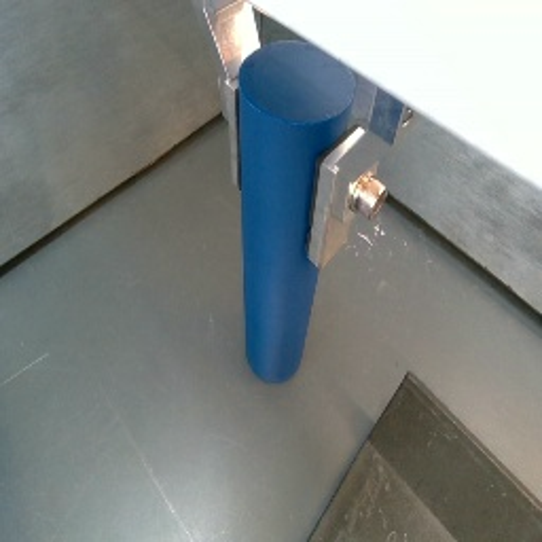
Looking through the camera, the point at <280, 253> is about 14.9 cm away.
The point at <56, 407> and the point at <255, 83> sit about 19.3 cm from each other.
Measured from the camera, the farther of the point at <352, 301> and the point at <56, 407> is the point at <352, 301>.
Given the point at <41, 424> and the point at <255, 83>, the farther one from the lens is the point at <41, 424>.
In this image, the depth of the point at <346, 437> is roughly 20.7 cm.
